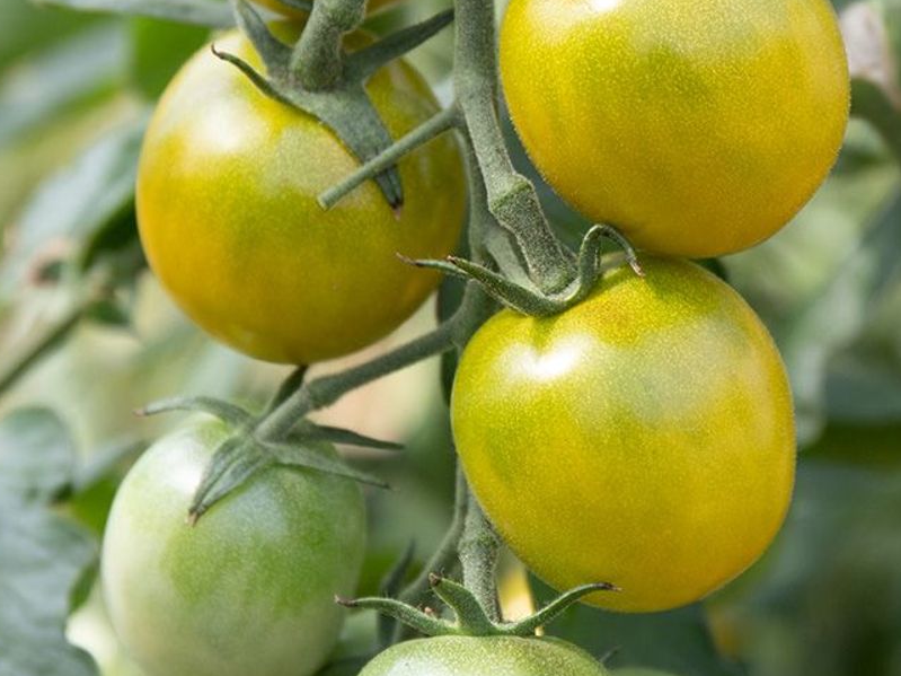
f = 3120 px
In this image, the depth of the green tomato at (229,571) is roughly 376 mm.
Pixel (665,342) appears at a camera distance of 350 mm.
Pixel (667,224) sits 356 mm from the camera.
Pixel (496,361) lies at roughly 356 mm from the camera.
